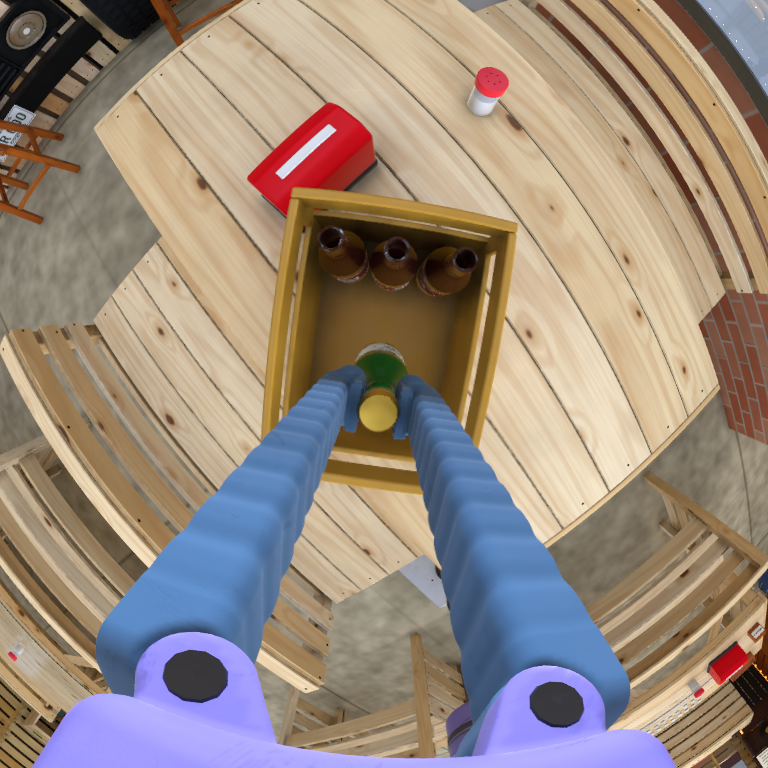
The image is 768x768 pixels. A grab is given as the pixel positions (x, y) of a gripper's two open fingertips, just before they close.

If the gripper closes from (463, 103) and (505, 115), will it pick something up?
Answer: No

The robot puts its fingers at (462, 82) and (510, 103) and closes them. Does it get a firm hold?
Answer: Yes

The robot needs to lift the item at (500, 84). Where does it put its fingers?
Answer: [[467, 79], [508, 98]]

